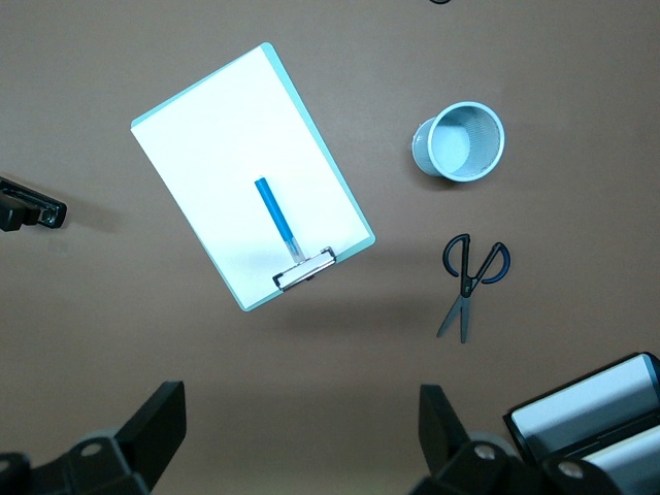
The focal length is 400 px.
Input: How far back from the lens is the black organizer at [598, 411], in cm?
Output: around 59.3 cm
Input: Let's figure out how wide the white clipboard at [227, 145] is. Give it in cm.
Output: around 22.2 cm
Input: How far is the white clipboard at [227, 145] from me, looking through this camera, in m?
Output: around 0.551 m
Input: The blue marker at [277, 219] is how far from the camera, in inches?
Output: around 21.9 in
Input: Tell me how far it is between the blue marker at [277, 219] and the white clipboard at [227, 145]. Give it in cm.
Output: around 12.3 cm
